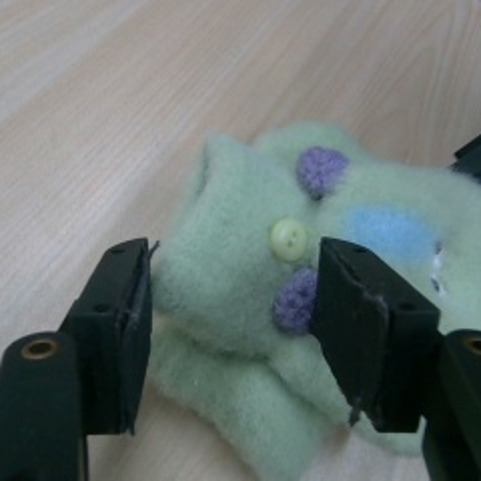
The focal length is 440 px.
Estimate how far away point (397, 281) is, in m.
0.078
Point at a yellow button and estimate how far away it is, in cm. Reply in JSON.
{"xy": [289, 239], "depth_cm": 10.7}
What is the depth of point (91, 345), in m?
0.070
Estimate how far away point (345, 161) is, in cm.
12.4
